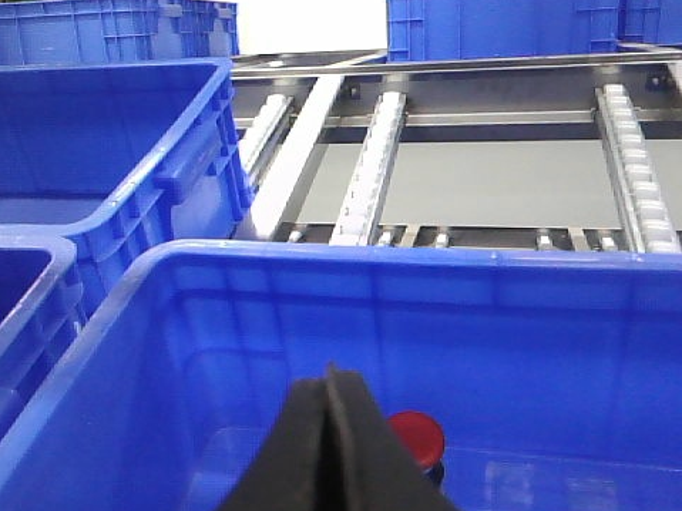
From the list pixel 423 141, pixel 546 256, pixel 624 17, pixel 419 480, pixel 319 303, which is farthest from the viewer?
pixel 624 17

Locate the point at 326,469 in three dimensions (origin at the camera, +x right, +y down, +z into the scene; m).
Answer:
(-0.002, 0.028, 0.092)

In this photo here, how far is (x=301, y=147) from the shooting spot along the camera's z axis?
0.86m

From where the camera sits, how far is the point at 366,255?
16.11 inches

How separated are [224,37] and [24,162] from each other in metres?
1.23

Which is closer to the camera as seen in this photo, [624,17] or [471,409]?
[471,409]

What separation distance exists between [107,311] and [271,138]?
612 mm

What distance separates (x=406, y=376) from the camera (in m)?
0.45

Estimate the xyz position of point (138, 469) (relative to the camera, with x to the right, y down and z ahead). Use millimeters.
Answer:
(-119, 125, 412)

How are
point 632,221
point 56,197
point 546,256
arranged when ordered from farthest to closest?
point 56,197, point 632,221, point 546,256

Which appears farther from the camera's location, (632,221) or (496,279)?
(632,221)

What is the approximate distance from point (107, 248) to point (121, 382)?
0.423ft

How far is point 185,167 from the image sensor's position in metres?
0.58

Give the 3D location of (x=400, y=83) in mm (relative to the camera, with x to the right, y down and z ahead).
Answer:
(89, -258, 1048)

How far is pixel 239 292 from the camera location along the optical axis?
44.0cm

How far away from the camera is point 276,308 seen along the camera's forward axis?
0.44m

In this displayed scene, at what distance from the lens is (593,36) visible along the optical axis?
1.33 m

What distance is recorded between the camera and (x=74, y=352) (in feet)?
1.19

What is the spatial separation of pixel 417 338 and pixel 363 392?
333 mm

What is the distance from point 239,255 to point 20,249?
5.92 inches

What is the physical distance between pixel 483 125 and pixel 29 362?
2.580ft

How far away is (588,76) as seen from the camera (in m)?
1.00
